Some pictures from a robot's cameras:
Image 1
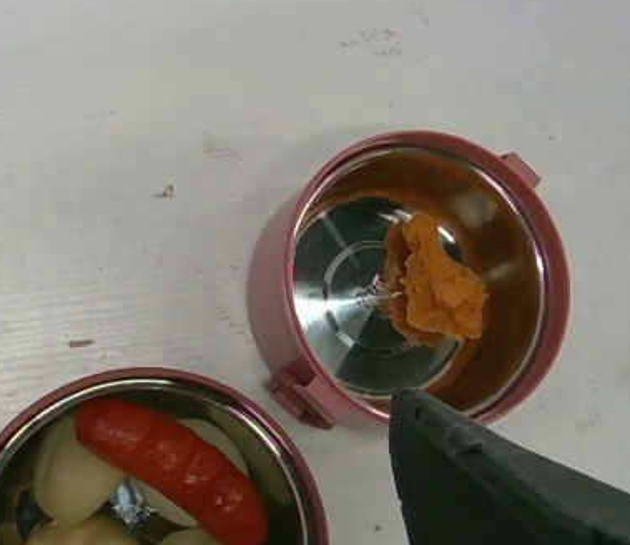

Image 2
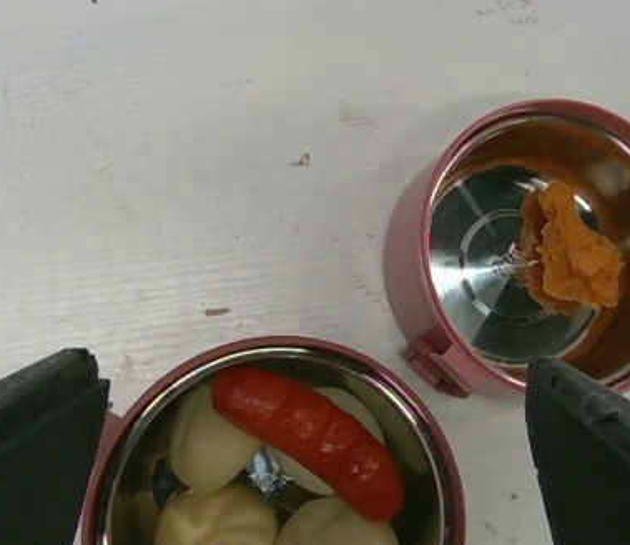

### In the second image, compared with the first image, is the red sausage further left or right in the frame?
right

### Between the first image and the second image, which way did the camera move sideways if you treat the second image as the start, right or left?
right

